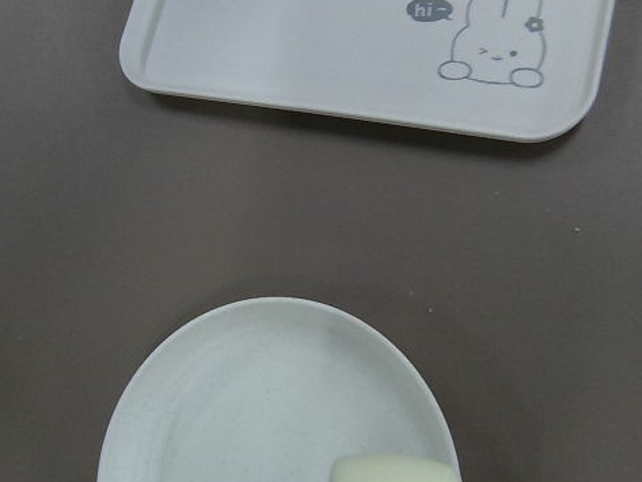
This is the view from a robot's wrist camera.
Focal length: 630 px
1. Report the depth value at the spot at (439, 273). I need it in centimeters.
34.6
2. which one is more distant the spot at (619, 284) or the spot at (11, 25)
spot at (11, 25)
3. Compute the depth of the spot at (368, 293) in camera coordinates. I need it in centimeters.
35.5
